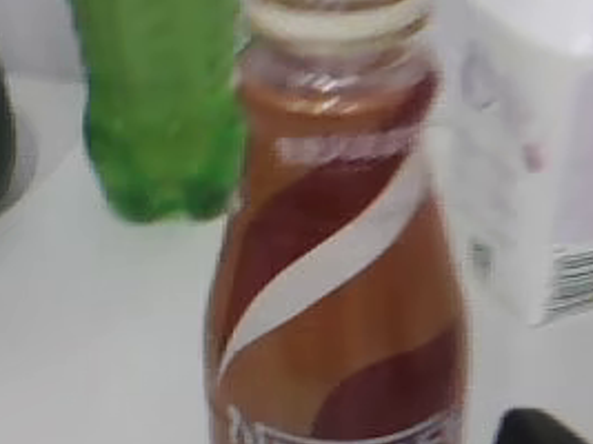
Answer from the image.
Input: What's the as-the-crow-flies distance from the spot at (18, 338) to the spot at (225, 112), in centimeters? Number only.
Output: 12.0
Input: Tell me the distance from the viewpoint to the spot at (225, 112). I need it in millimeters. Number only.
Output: 430
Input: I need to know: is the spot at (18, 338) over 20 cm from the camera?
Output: yes
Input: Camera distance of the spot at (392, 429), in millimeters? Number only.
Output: 246
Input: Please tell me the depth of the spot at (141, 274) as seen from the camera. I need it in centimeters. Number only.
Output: 41.7
